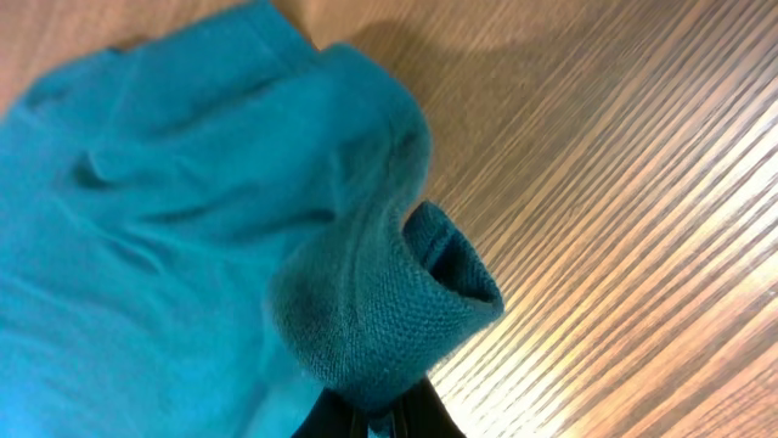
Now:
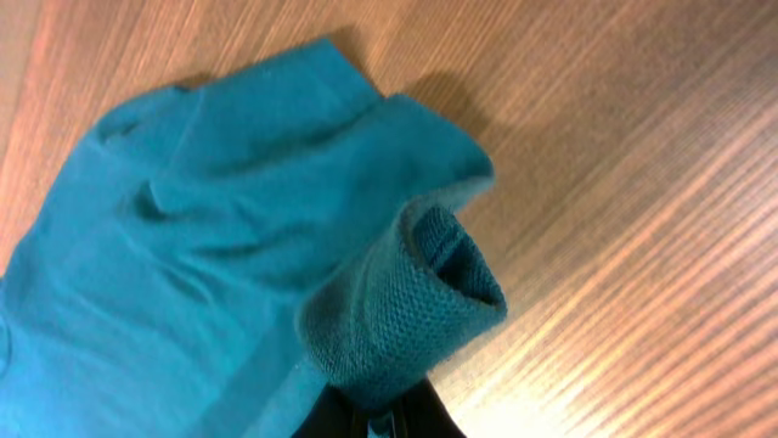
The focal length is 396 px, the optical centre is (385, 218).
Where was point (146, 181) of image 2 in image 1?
[84, 151]
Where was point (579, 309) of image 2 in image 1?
[510, 244]
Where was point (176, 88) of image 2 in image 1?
[111, 50]
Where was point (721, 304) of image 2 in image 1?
[627, 228]
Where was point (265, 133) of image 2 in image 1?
[207, 92]
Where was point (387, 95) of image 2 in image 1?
[321, 49]
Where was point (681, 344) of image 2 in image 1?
[597, 267]
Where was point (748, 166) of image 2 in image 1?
[644, 102]
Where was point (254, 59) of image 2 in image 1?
[193, 18]
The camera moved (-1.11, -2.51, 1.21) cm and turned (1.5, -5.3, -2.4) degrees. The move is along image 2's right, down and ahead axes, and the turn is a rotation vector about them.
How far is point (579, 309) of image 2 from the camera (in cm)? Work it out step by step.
In image 1: (510, 244)
Lens distortion: small
With the camera's turn undone = (510, 244) rotated by (-1.5, 5.3, 2.4) degrees = (550, 262)
Shift in y = 262 - 309 = -47 px
Pixels from centre = 262 - 218 = 44 px
Depth = (focal length * move down - pixels from centre * move ahead) / shift = (396 * (-2.51) - 44 * 1.21) / (-47) = (-993.96 - 53.24) / (-47) = -1047.2 / (-47) = 22.3 cm
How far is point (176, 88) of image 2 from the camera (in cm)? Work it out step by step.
In image 1: (111, 50)
Lens distortion: small
With the camera's turn undone = (111, 50) rotated by (-1.5, 5.3, 2.4) degrees = (171, 61)
Shift in y = 61 - 88 = -27 px
Pixels from centre = 61 - 218 = -157 px
Depth = (focal length * move down - pixels from centre * move ahead) / shift = (396 * (-2.51) - (-157) * 1.21) / (-27) = (-993.96 - (-189.97)) / (-27) = -803.99 / (-27) = 29.8 cm
